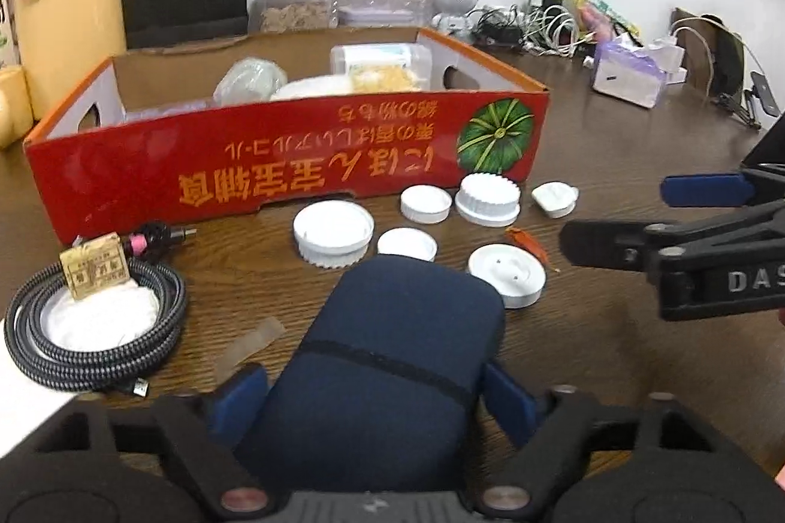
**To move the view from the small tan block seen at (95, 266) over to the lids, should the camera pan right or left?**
right

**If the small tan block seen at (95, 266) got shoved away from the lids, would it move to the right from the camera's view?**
no

